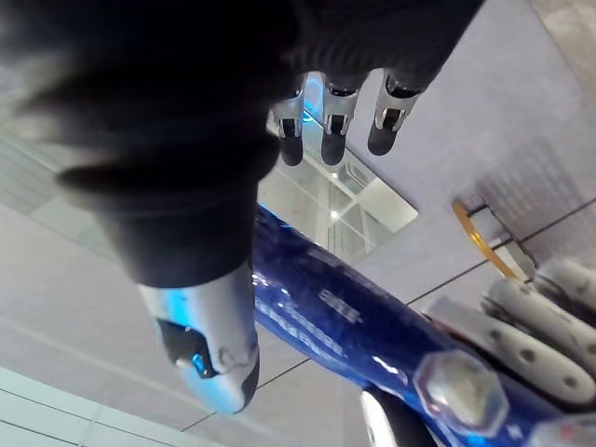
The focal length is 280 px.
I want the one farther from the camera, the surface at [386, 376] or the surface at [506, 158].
surface at [506, 158]
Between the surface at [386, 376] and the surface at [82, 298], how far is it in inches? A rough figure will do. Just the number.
35
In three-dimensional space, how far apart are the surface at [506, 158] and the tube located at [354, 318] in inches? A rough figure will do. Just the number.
22
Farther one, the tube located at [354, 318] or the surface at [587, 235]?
surface at [587, 235]
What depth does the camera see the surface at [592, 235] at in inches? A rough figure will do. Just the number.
23
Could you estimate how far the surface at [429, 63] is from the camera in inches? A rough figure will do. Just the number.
3
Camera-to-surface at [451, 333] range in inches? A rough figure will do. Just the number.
4
